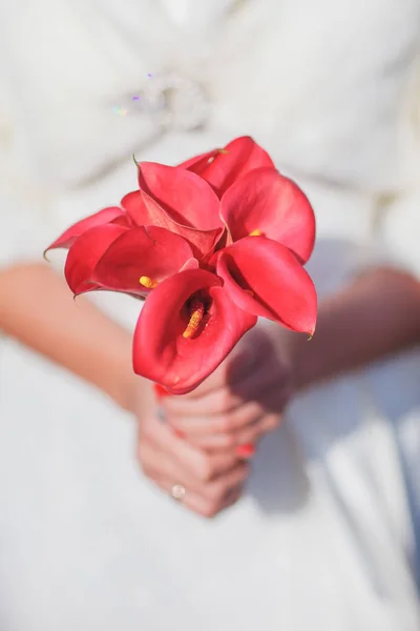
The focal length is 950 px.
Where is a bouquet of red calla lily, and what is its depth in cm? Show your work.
Pixel: (201, 259)
Edge pixels: (77, 294), (310, 204)
Apparent span = sqrt((310 - 77)^2 + (294 - 204)^2) = 250 px
Physical span: about 15.5 cm
Distance from the camera = focal length * physical span / apparent span = 950 * 15.5 / 250 = 58.9 cm
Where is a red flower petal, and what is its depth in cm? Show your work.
Pixel: (173, 322)
Edge pixels: (151, 379), (221, 281)
Apparent span = sqrt((221 - 151)^2 + (379 - 281)^2) = 120 px
Physical span: about 7.2 cm
Distance from the camera = focal length * physical span / apparent span = 950 * 7.2 / 120 = 57.0 cm
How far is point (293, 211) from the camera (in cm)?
62.6
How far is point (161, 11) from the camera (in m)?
0.83
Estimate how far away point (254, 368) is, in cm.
84.8
